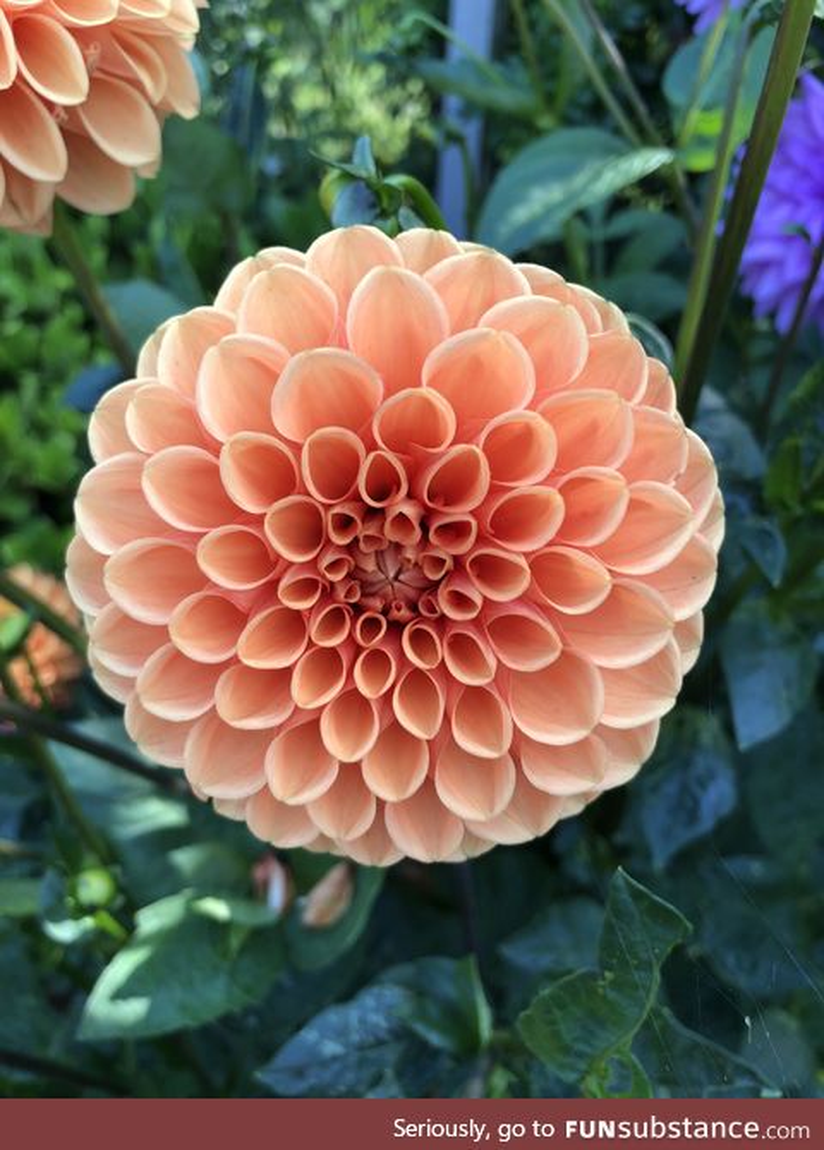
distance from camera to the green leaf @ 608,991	12.2 inches
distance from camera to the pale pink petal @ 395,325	11.3 inches
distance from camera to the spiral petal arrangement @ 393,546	12.3 inches
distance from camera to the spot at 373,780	11.5 inches
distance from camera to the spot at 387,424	11.7 inches
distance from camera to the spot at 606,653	11.6 inches
